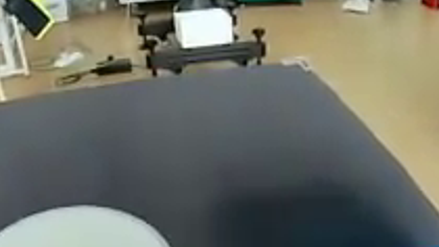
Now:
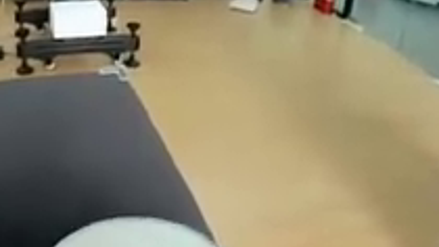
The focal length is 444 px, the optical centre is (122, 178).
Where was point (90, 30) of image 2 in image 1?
[217, 38]
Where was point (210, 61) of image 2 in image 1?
[334, 64]
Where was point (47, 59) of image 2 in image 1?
[177, 69]
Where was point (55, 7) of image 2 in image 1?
[180, 17]
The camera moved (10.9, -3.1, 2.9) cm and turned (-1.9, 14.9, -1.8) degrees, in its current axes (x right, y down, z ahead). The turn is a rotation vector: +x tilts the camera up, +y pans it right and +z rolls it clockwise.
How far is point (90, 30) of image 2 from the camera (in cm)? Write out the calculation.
Same point in image 1: (217, 38)
Lens distortion: too large to triangulate
Depth by eye ≈ 234.3 cm
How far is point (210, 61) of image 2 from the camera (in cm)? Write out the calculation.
Same point in image 1: (334, 64)
Lens distortion: too large to triangulate
Depth by eye ≈ 254.3 cm
